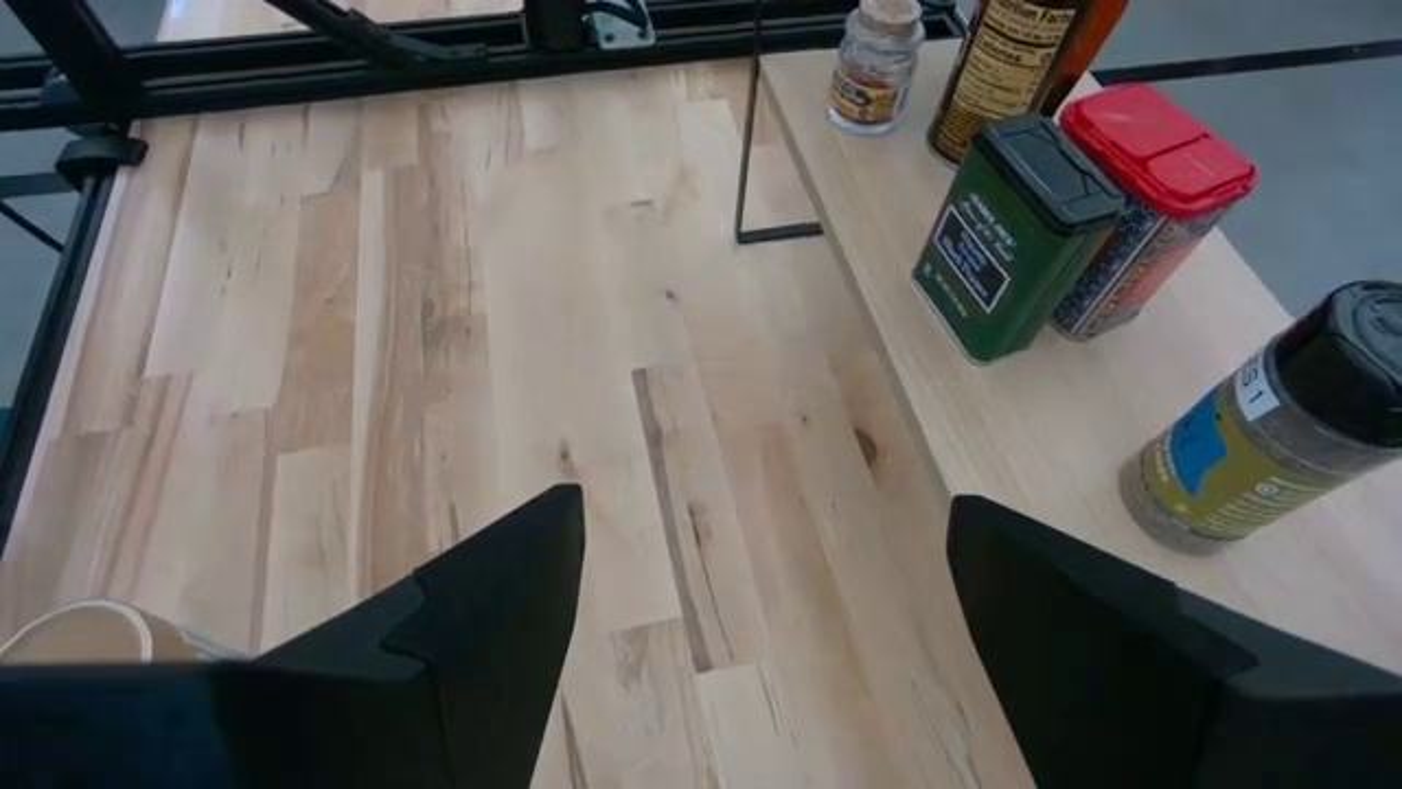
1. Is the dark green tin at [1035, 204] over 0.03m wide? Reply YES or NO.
YES
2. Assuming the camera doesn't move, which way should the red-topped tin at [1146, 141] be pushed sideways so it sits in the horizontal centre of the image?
left
